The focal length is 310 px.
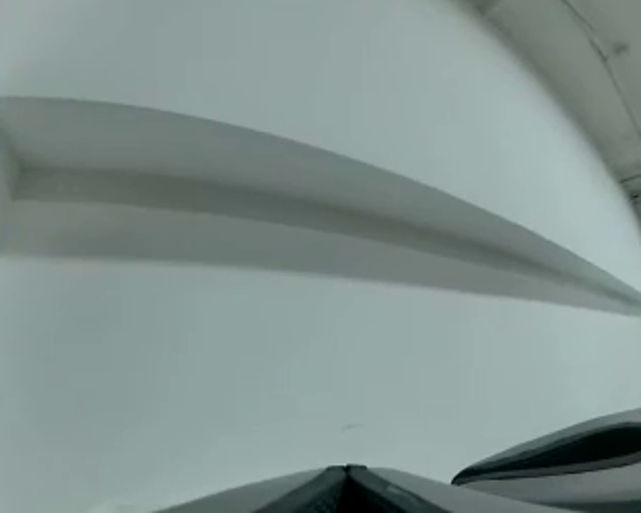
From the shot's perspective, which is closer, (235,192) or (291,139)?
(291,139)

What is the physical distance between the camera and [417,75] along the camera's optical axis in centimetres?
74.5

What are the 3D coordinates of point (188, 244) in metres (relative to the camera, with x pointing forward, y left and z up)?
(0.493, 0.213, 0.025)

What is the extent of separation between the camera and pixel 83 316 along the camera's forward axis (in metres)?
0.38

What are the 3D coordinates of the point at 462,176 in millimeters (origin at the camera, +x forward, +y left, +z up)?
(678, -319, 192)

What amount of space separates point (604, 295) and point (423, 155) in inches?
76.30

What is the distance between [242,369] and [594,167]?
2677 millimetres

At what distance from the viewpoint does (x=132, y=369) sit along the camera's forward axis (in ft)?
1.27

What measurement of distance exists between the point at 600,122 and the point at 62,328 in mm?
3750

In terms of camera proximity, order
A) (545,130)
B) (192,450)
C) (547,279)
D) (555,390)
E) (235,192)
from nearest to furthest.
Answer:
1. (192,450)
2. (235,192)
3. (555,390)
4. (547,279)
5. (545,130)

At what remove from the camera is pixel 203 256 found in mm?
497

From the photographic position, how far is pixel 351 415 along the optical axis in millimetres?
512

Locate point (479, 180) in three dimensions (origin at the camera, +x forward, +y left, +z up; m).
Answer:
(0.714, -0.380, 0.197)

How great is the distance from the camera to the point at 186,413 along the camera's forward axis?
15.64 inches

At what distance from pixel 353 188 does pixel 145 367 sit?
0.47 metres

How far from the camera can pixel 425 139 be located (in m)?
0.65

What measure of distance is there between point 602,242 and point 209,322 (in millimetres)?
1868

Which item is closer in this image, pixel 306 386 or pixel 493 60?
pixel 306 386

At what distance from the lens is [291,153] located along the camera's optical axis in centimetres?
48.8

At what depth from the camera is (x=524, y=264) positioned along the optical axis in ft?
3.36

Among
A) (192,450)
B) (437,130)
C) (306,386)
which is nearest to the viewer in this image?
(192,450)

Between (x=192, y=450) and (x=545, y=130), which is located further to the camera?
(x=545, y=130)

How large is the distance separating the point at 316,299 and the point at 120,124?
413mm
